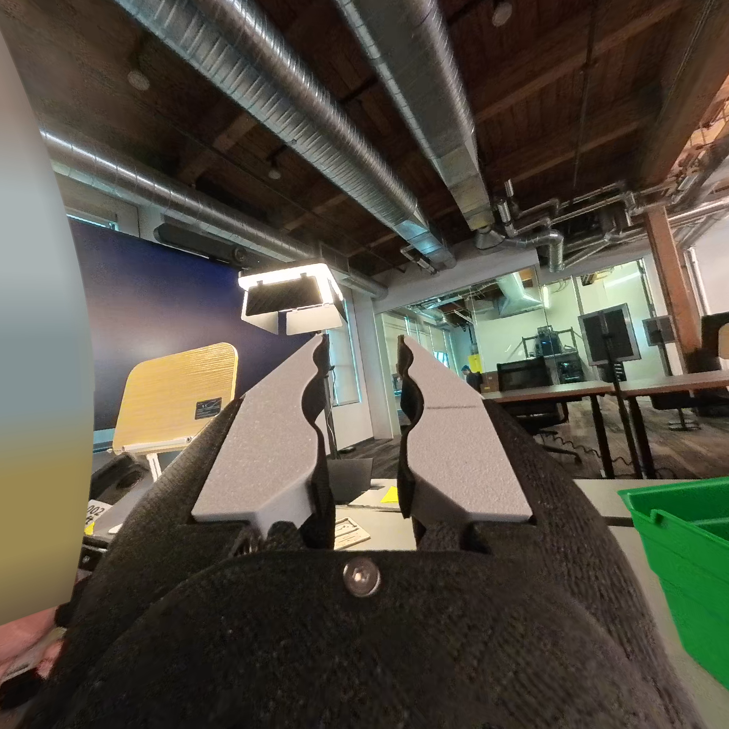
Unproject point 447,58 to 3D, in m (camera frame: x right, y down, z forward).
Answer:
(0.519, -1.907, 1.905)

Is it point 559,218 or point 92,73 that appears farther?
point 559,218

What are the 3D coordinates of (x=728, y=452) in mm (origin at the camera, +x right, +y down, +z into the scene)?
(2876, 692, 2417)

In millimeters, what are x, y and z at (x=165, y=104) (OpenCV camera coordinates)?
(-1605, -2102, 2470)

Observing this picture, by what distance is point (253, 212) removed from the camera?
3869 millimetres

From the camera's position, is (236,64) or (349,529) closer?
(349,529)

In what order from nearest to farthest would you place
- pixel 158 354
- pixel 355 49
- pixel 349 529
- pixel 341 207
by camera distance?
pixel 349 529
pixel 158 354
pixel 355 49
pixel 341 207

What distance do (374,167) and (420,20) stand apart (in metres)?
0.973

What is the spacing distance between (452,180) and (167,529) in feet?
11.828

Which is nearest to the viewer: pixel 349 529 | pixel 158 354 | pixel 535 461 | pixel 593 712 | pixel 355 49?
pixel 593 712

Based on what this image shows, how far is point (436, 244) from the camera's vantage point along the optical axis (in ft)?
13.700

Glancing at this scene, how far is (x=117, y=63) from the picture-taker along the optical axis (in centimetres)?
214.6

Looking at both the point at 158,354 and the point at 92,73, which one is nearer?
the point at 158,354

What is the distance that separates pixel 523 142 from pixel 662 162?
4.823 feet

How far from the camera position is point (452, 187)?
312.6 centimetres

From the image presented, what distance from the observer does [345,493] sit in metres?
0.674

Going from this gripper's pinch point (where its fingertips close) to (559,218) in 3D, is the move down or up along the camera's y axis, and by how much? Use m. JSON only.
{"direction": "up", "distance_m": 1.967}

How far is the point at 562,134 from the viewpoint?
11.070 feet

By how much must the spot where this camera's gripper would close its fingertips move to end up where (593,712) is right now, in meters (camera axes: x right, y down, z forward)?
(0.029, 0.056, -0.116)

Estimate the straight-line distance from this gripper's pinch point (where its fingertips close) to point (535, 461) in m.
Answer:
0.097

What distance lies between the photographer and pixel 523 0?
216.1 cm

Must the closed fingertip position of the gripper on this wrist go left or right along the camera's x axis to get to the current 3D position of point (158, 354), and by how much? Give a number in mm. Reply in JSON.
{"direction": "left", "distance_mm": 1063}

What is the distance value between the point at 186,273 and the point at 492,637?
2097 millimetres

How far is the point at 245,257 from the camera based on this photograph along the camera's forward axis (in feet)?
6.473

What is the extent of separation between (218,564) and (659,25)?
4.368 m

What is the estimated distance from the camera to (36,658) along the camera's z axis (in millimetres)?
230

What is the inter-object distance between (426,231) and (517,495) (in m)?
4.163
